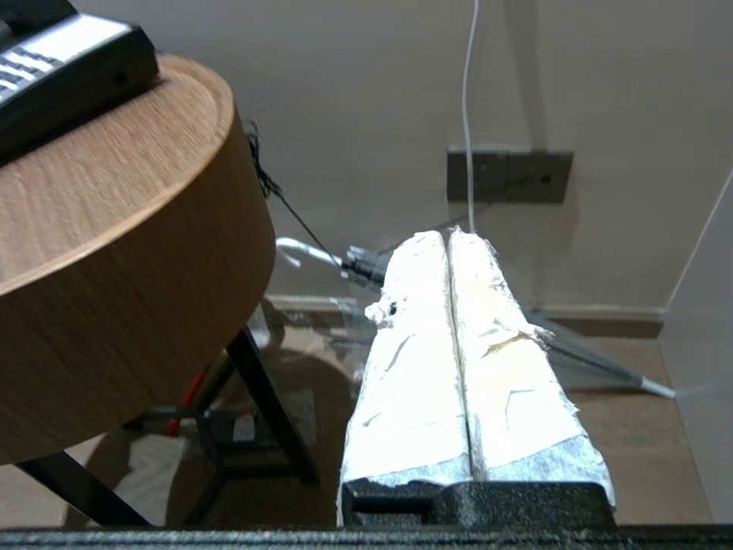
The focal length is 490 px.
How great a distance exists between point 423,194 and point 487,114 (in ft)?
0.533

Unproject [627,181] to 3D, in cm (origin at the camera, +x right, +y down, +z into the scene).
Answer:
(38.4, -13.8, 69.6)

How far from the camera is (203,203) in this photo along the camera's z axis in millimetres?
384

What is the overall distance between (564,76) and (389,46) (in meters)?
0.223

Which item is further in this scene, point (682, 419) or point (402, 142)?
point (682, 419)

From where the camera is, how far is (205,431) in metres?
0.862

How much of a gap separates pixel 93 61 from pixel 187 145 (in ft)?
0.423

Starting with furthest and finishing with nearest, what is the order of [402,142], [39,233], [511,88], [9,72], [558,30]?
[402,142], [511,88], [558,30], [9,72], [39,233]

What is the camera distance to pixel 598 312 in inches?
35.68

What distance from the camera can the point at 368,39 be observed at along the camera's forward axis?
60.3 centimetres

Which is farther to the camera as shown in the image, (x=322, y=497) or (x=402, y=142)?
(x=322, y=497)

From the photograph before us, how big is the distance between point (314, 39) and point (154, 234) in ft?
1.248

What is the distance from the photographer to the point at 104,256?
32.7 cm

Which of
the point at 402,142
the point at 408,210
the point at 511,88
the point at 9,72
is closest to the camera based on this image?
the point at 9,72

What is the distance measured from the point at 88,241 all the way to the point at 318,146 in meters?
0.437

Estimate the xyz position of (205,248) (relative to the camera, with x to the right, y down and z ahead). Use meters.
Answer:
(-0.126, -0.021, 0.398)

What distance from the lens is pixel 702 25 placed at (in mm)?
533

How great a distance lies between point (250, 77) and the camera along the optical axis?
66.2 cm

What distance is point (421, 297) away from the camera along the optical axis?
0.097m

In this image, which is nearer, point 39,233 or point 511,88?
point 39,233

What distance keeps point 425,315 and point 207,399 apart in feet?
2.924

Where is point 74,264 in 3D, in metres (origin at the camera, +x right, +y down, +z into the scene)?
(-0.180, -0.006, 0.316)

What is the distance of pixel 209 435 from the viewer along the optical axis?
2.814 ft
